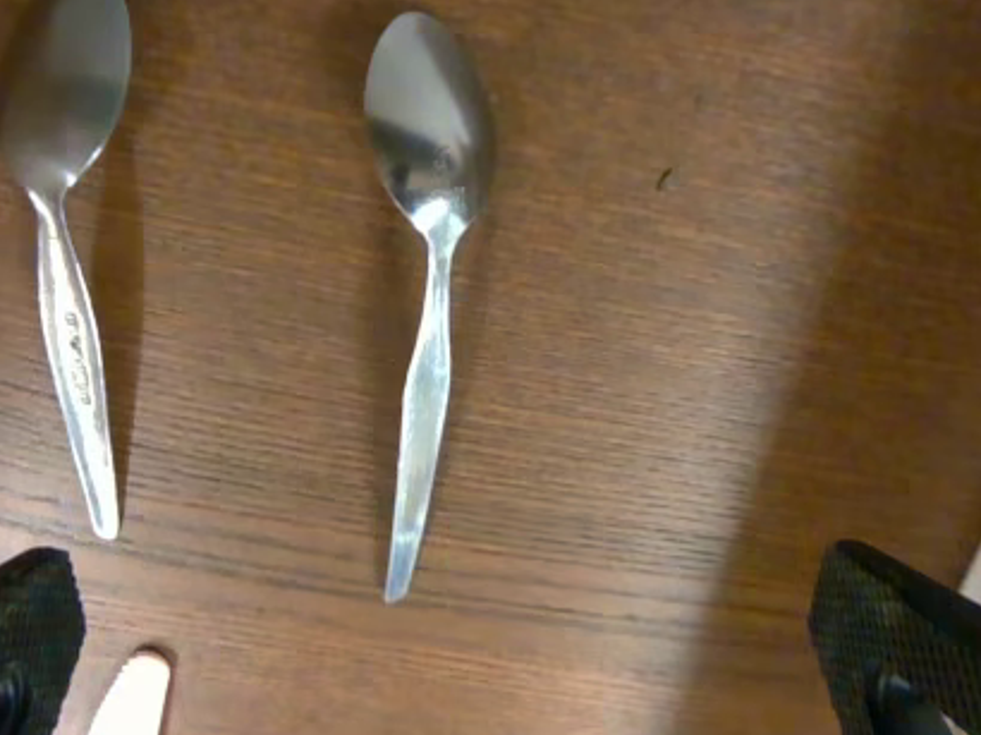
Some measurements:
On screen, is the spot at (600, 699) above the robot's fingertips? no
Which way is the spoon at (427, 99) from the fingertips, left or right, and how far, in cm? 0.4 cm to the left
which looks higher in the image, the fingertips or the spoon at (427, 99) the spoon at (427, 99)
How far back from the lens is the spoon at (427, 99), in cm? 14.7 cm
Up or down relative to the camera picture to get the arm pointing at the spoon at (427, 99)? up
